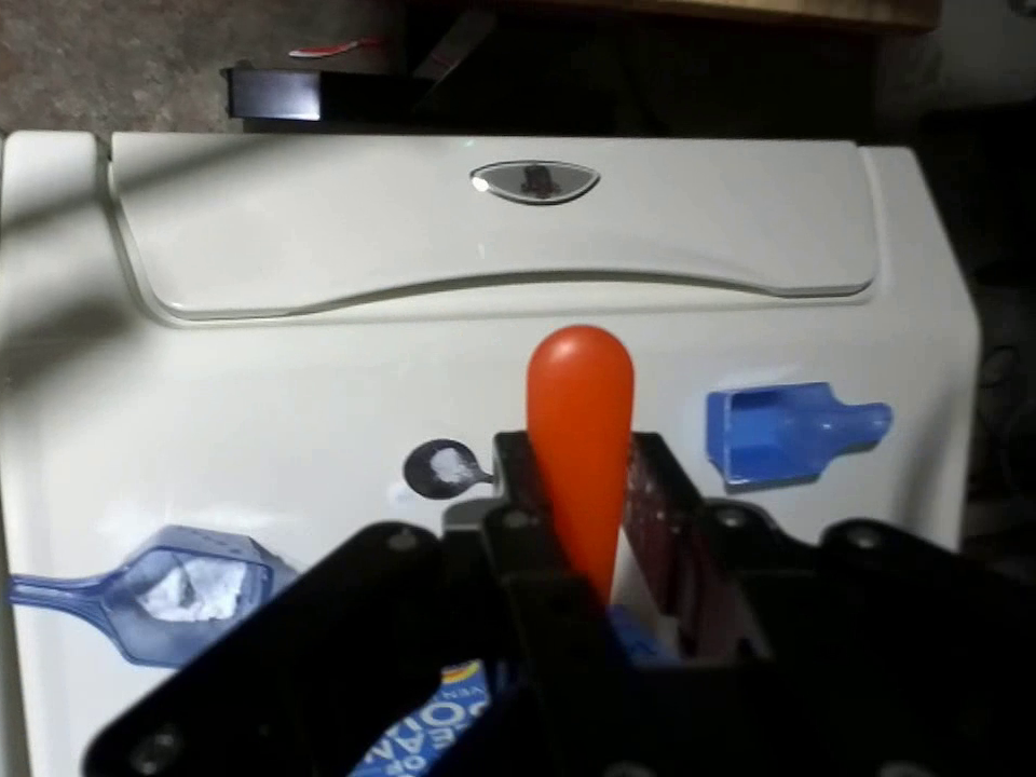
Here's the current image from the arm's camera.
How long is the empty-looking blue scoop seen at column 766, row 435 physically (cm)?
11.8 centimetres.

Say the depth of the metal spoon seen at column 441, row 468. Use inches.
20.1 inches.

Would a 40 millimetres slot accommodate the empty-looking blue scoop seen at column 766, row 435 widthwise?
Nope.

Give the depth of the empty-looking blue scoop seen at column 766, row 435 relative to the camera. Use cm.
55.5 centimetres.

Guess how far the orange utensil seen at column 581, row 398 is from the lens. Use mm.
155 millimetres.

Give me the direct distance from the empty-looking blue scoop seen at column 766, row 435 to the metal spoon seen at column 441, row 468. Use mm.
233 millimetres.

